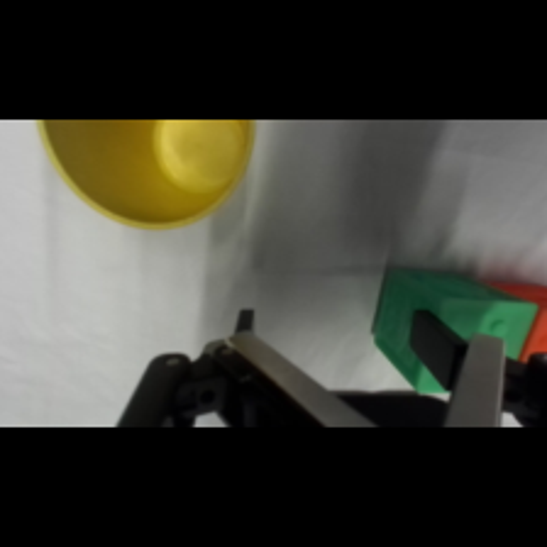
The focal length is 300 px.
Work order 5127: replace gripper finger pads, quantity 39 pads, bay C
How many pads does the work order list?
The work order lists 39 pads.
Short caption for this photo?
Robot gripper above a tabletop with colourful objects
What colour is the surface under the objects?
White or light grey
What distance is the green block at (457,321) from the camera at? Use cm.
~14.6 centimetres
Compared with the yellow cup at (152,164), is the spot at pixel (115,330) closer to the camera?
no
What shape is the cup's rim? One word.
Round
